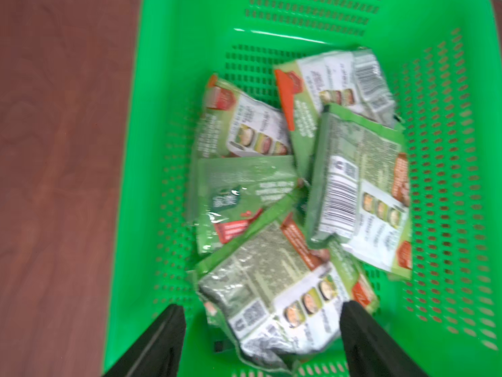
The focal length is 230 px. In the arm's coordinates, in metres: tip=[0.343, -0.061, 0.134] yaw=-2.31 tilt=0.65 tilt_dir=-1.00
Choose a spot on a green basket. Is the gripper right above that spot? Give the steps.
Green basket: pixel (230, 23)
Spot straight below the gripper: (243, 264)
Offset right in the image ~ -0.015 m
Offset up in the image ~ 0.217 m
Image right, in the arm's axes = (cos(yaw), sin(yaw)) = (cos(-2.31), sin(-2.31)) = (-0.674, -0.739)
Image up, in the arm's axes = (-sin(yaw), cos(yaw)) = (0.739, -0.674)
Move = offset right * image right + offset up * image up = -0.015 * (-0.674, -0.739) + 0.217 * (0.739, -0.674) = (0.170, -0.135) m
Goal = tip + move = (0.343, -0.061) + (0.170, -0.135) = (0.513, -0.196) m
Length of the move = sqrt(0.170**2 + (-0.135)**2) = 0.217 m
Lined up (within 0.02 m)? 0.217 >= 0.02, so no
